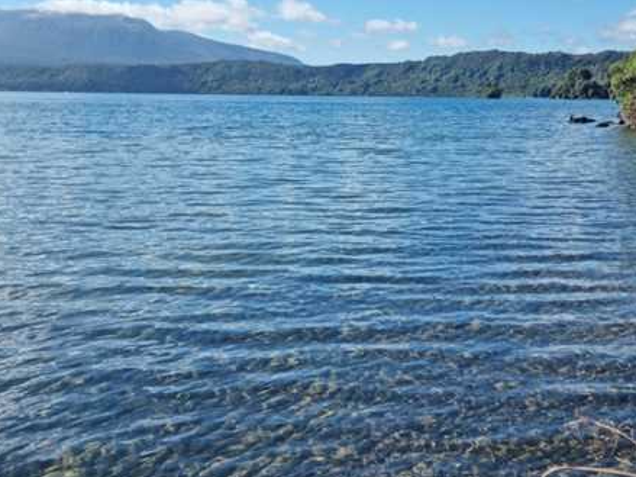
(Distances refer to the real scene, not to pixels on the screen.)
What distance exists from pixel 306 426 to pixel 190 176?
28068 millimetres

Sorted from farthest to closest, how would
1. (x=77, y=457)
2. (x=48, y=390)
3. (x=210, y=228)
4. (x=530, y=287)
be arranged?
(x=210, y=228) > (x=530, y=287) > (x=48, y=390) > (x=77, y=457)

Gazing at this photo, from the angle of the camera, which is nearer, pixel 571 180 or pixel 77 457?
pixel 77 457

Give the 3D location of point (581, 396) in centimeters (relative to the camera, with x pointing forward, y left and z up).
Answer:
(1026, -349, -210)

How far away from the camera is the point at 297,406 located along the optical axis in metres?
9.89

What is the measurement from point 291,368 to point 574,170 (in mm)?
32951

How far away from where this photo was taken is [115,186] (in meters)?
31.4

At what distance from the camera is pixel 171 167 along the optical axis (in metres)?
40.3

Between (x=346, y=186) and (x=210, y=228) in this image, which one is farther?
(x=346, y=186)

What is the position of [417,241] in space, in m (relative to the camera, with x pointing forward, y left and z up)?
(20.86, -2.70, -0.08)

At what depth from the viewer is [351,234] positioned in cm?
2179

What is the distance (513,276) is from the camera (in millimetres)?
16914

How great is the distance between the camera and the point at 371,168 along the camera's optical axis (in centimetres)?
4163

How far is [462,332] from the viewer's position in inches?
506

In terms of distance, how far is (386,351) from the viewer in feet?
39.1

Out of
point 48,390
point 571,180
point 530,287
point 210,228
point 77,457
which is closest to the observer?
point 77,457

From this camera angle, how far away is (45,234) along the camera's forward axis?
20801 mm

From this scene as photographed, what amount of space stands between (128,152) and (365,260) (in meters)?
33.3

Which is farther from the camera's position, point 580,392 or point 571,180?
point 571,180

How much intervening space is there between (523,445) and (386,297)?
637 centimetres

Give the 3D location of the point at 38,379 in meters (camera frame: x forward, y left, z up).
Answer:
(10.56, 3.92, -1.97)

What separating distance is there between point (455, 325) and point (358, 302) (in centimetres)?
217

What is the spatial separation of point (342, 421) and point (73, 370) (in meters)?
4.12
